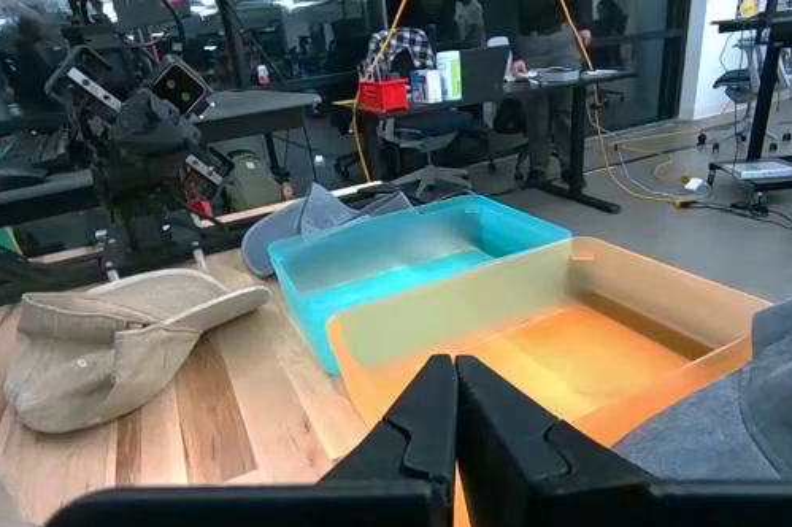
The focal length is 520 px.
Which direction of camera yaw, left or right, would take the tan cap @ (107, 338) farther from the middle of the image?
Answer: right
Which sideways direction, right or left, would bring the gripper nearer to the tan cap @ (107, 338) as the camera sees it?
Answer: left
